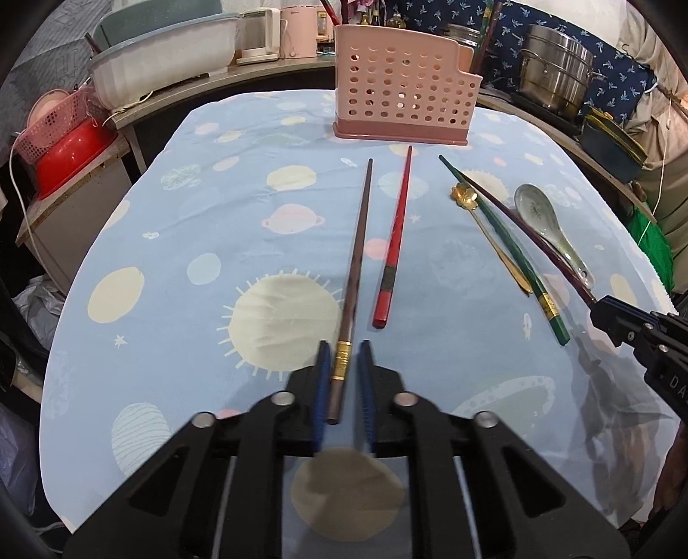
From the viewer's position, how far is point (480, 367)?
0.123 meters

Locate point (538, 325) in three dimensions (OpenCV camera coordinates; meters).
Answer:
(0.128, 0.030, 0.139)

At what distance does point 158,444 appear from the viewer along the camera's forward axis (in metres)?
0.087

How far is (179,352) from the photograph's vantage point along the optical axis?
0.399ft

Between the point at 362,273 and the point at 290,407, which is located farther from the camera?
the point at 362,273

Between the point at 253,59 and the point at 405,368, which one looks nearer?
the point at 405,368

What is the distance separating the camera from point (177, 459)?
0.160 ft

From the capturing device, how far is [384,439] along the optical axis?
0.064 metres

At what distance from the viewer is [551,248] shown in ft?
0.625

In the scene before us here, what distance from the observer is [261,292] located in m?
0.150

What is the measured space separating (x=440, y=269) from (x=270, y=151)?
22.2cm

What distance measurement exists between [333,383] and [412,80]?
1.025ft

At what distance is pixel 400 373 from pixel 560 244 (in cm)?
20.4

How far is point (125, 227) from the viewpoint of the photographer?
0.186 meters

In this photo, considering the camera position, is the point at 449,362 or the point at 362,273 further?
the point at 362,273

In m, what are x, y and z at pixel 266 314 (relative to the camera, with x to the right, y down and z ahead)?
(-0.043, 0.019, 0.141)

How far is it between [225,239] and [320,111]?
289mm

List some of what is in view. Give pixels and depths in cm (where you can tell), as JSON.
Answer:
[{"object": "pink basket", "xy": [55, 127]}, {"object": "dark brown chopstick", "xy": [359, 245], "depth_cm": 17.7}, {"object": "gold flower spoon", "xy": [486, 232], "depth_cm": 19.4}, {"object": "pink perforated utensil holder", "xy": [404, 86], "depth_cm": 24.2}, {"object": "blue planet-print cloth", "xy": [214, 257], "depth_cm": 16.6}, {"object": "dark red chopstick", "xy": [537, 240], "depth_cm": 18.1}]
